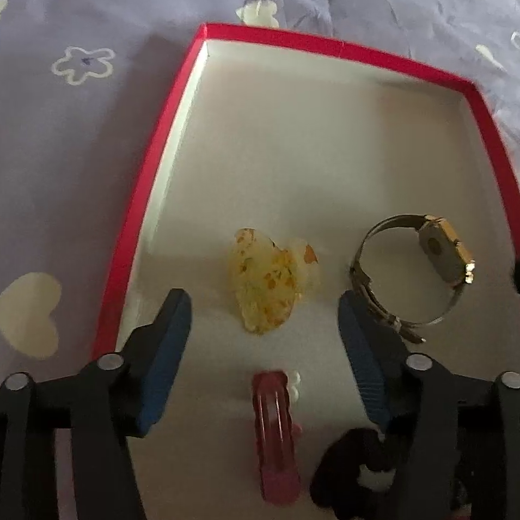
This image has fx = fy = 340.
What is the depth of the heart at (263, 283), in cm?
13.7
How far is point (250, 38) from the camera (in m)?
0.211
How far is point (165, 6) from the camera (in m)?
0.221
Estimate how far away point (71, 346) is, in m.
0.117
